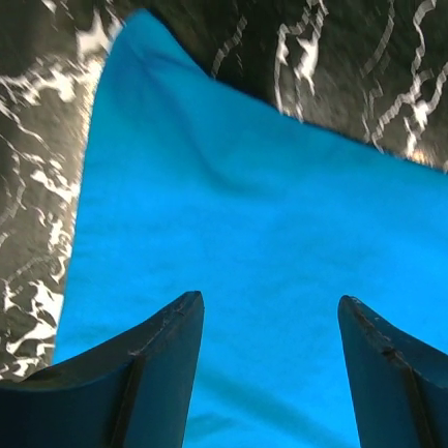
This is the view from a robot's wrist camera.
How far are the fingers' ends from the blue cloth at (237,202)?
=> 0.08 m.
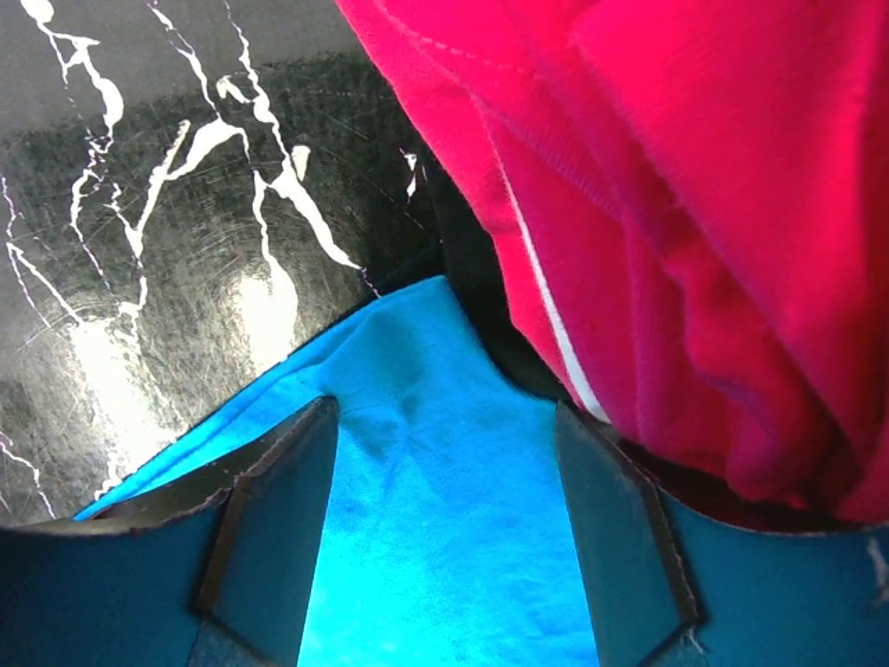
How far are the fingers' ends from the blue cloth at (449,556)?
=> 0.05 m.
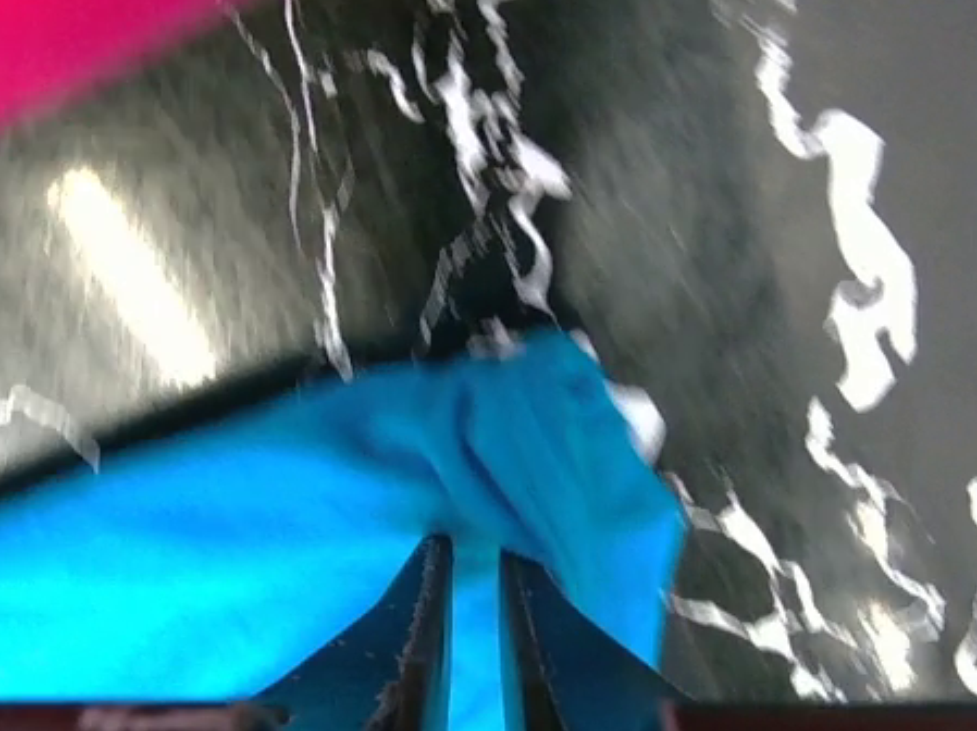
How far are the fingers' ends from the blue cloth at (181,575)?
=> 0.05 m.
